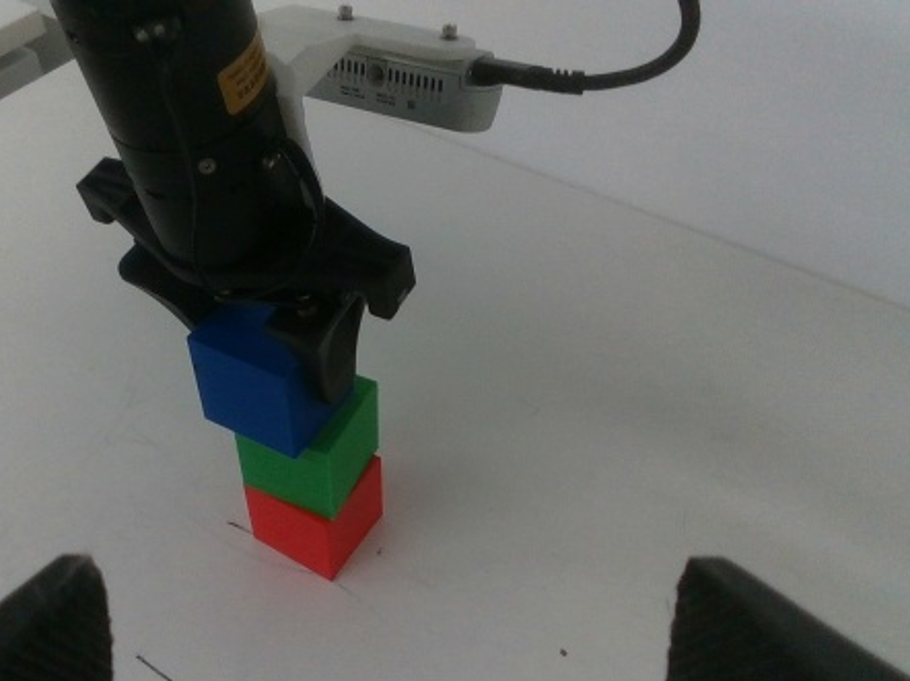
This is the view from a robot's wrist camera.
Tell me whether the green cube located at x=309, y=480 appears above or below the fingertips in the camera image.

above

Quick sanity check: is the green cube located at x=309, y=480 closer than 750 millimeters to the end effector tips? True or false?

true

